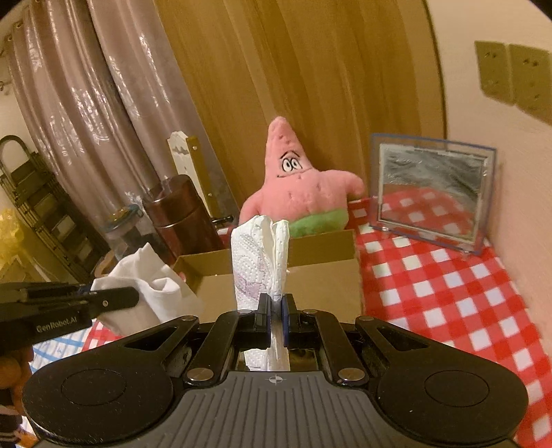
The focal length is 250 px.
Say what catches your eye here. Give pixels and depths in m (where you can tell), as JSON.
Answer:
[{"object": "pink star plush", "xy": [300, 193], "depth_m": 0.410}, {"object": "red-and-white checked cloth", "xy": [449, 286], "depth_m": 0.320}, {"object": "framed mirror", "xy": [431, 193]}, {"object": "box", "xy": [321, 276], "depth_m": 0.423}]

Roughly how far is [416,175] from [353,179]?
0.124 m

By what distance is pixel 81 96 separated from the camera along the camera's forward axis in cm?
110.9

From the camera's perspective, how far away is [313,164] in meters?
0.516

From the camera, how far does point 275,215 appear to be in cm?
42.8

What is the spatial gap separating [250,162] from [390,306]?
386mm

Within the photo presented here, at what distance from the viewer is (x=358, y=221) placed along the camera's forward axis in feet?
1.632

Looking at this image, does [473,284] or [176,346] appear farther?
[473,284]

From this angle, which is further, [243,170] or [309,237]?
[243,170]

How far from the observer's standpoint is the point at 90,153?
4.531 ft

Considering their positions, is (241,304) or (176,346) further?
(241,304)

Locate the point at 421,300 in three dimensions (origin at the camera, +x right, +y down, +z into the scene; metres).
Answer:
(0.210, 0.089, 0.324)

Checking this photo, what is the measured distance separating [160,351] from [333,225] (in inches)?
15.40

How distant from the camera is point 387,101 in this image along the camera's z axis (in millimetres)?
414

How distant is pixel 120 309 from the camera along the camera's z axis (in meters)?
0.180

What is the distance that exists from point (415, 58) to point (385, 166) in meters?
0.240

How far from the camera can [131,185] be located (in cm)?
153.3

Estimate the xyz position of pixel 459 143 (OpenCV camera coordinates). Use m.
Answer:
(0.275, -0.143, 0.296)
